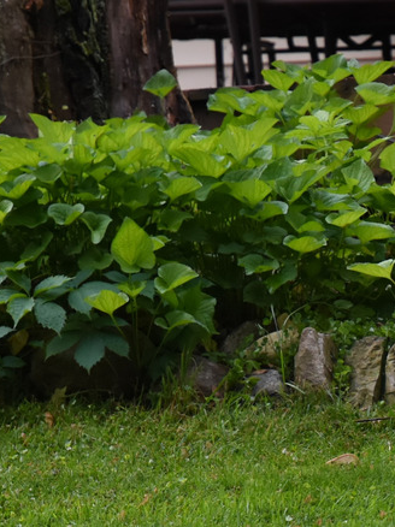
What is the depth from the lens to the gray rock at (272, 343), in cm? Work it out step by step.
Edges: (246, 356), (299, 332)
Actual size parallel to the image plane ≈ 23.1 cm
Apparent size = √((299 - 246)² + (356 - 332)²) = 58 px
Focal length ≈ 2010 px
Depth = focal length · actual size / apparent size = 2010 · 23.1 / 58 = 800.5 cm
